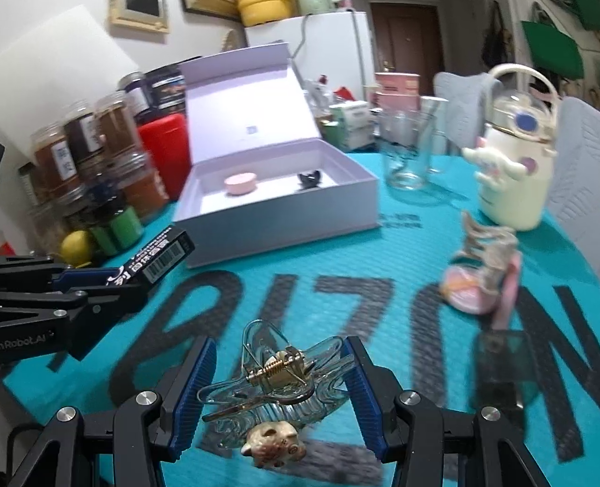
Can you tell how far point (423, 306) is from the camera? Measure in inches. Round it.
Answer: Its depth is about 8 in.
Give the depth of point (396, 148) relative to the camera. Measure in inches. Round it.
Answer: 15 in, roughly.
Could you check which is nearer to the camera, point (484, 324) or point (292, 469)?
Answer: Point (292, 469) sits closer.
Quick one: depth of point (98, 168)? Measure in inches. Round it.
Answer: The camera is 15 in from point (98, 168).
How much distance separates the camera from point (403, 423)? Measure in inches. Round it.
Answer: 3 in.
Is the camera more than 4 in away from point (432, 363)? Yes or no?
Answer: Yes.
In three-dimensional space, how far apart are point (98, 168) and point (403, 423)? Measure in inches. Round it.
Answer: Straight line: 20 in.
